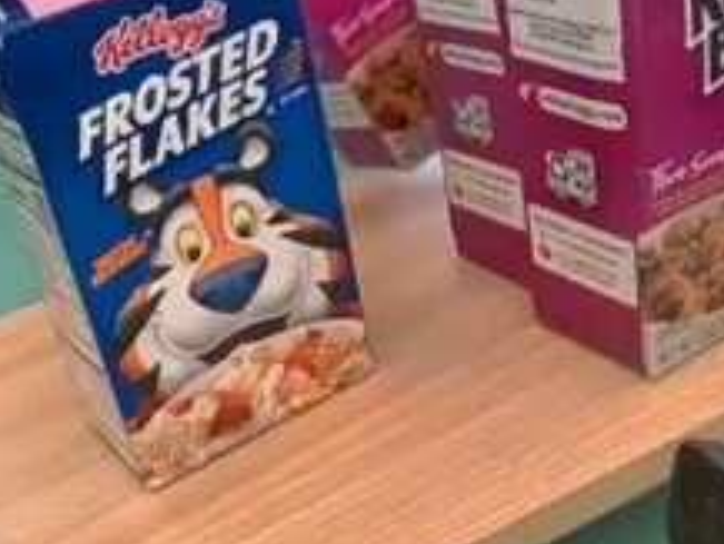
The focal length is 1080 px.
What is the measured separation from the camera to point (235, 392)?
274mm

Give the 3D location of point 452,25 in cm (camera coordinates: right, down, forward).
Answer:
(2.3, -6.5, 29.4)

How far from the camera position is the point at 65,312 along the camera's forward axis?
260mm

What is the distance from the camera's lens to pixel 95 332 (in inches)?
9.79

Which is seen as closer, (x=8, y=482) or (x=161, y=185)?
(x=161, y=185)

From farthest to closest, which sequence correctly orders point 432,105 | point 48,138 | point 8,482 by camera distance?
point 432,105
point 8,482
point 48,138

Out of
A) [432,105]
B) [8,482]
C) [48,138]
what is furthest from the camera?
[432,105]

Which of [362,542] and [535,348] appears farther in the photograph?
[535,348]

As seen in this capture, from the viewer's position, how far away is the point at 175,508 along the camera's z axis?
260 mm

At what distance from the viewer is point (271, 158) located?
0.849 feet

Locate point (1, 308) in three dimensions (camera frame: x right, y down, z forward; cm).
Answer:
(-15.0, 1.5, 43.8)

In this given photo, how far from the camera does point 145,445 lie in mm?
264

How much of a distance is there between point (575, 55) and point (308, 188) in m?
0.069

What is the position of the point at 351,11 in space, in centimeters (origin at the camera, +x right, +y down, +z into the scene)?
(-0.4, -7.9, 33.9)

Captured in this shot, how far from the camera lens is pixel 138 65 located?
0.766ft

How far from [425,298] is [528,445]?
0.075 meters

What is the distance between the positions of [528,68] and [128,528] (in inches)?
5.74

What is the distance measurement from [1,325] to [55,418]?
2.69 inches

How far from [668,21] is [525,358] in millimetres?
96

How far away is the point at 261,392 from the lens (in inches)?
10.96

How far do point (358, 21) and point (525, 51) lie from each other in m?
0.090

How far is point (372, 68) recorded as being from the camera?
0.349 meters
